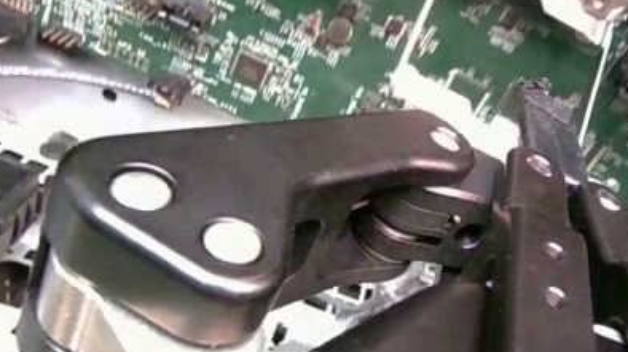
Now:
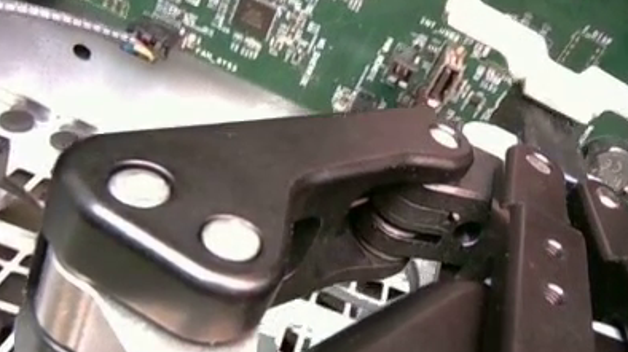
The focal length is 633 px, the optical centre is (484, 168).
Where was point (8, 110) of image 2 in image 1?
[47, 142]
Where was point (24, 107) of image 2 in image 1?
[60, 139]
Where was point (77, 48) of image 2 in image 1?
[105, 92]
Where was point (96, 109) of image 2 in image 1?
hidden
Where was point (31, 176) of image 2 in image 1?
hidden
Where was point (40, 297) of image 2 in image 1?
on the gripper
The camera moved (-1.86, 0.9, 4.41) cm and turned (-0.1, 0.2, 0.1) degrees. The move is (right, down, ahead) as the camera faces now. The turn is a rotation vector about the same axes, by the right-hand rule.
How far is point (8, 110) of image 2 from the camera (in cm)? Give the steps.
Same point in image 1: (47, 142)
Lens distortion: too large to triangulate
Estimated depth ≈ 21.9 cm
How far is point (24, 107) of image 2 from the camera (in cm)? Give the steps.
Same point in image 1: (60, 139)
Lens distortion: too large to triangulate
Estimated depth ≈ 21.9 cm
